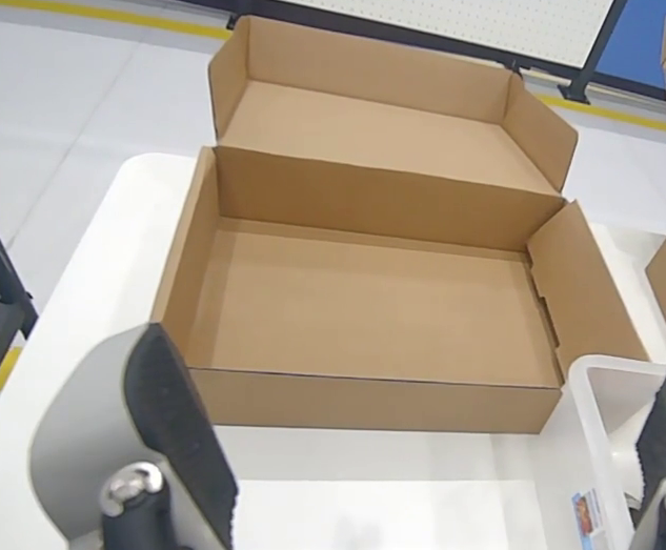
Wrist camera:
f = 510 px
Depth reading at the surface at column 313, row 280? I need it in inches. Roughly 16.9 inches.
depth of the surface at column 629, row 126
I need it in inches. Looks like 85.4 inches.
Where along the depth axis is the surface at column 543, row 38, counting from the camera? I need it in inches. Roughly 80.4 inches.
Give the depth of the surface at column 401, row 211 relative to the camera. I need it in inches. Roughly 18.1 inches from the viewpoint.
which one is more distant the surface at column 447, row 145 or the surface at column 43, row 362 The farther one is the surface at column 447, row 145.
